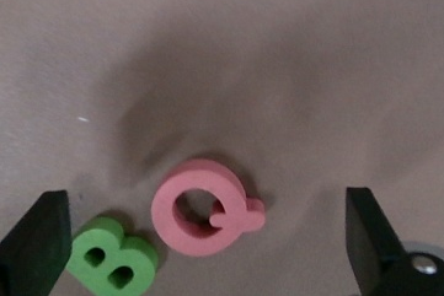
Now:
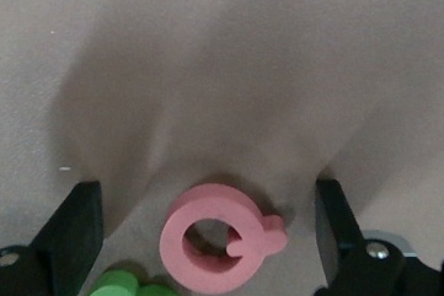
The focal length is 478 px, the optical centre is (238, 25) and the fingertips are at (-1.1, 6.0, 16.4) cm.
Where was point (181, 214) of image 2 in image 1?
[175, 182]
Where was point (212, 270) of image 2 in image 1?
[192, 235]
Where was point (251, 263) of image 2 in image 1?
[228, 235]
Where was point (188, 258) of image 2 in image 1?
[175, 220]
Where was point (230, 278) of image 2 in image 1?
[207, 244]
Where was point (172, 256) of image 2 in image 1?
[161, 216]
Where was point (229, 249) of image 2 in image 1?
[211, 220]
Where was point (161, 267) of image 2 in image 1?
[149, 223]
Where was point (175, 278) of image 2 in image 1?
[159, 235]
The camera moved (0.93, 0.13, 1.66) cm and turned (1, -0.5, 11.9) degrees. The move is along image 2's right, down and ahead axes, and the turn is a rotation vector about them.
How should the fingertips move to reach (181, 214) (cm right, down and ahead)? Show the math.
Match in image 1: (175, 182)
Lens distortion: small
Corrected for the turn = (175, 182) rotated by (-1, 0.5, -11.9) degrees = (214, 200)
Parallax in x = 214 - 181 = 33 px
Pixels from centre = 214 - 238 = -24 px
Depth = (focal length * move right - pixels from centre * move ahead) / parallax = (478 * 0.93 - (-24) * 1.66) / 33 = (444.54 - (-39.84)) / 33 = 484.38 / 33 = 14.7 cm
Right of the camera = (x - centre x) * depth / focal length = (181 - 238) * 14.7 / 478 = -1.8 cm
Down from the camera = (y - centre y) * depth / focal length = (214 - 25) * 14.7 / 478 = 5.8 cm
Offset = (right, down, depth) - fingertips = (-1.8, 5.8, 14.7) - (-1.1, 6.0, 16.4) = (-0.7, -0.2, -1.7) cm
Between the fingers? yes
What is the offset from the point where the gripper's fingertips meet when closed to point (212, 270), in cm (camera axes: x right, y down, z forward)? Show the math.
Match in image 1: (192, 235)
Lens distortion: small
Corrected for the turn = (192, 235) rotated by (-1, 0.5, -11.9) degrees = (241, 249)
Parallax in x = 241 - 212 = 29 px
Pixels from centre = 241 - 238 = 3 px
Depth = (focal length * move right - pixels from centre * move ahead) / parallax = (478 * 0.93 - 3 * 1.66) / 29 = (444.54 - 4.98) / 29 = 439.56 / 29 = 15.2 cm
Right of the camera = (x - centre x) * depth / focal length = (212 - 238) * 15.2 / 478 = -0.8 cm
Down from the camera = (y - centre y) * depth / focal length = (270 - 25) * 15.2 / 478 = 7.8 cm
Offset = (right, down, depth) - fingertips = (-0.8, 7.8, 15.2) - (-1.1, 6.0, 16.4) = (0.3, 1.8, -1.2) cm
Between the fingers? maybe
